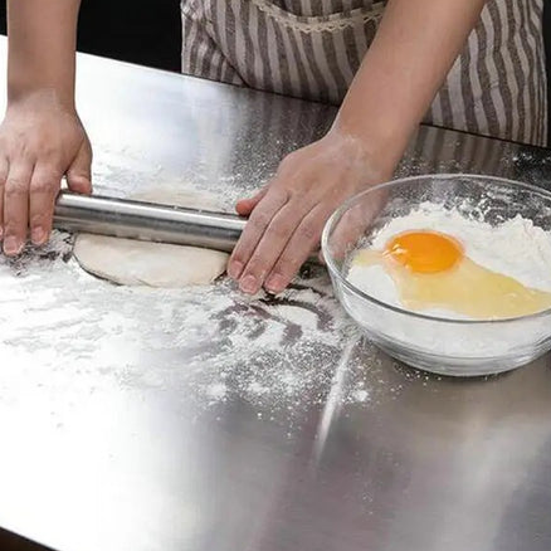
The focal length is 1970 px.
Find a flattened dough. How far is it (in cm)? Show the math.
Pixel: (152, 254)
Edges: (77, 259), (227, 253)
Span in pixels = √((227 − 77)² + (259 − 253)²) = 150 px
Physical span ≈ 12.1 cm
Distance = focal length × physical span / span in pixels = 1970 × 12.1 / 150 = 158.9 cm
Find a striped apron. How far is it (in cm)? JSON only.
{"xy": [342, 15], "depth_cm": 182.0}
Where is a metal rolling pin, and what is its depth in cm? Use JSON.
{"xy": [141, 220], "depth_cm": 161.6}
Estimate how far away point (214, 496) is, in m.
1.366
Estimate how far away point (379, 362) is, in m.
1.491
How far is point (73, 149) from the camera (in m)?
1.729
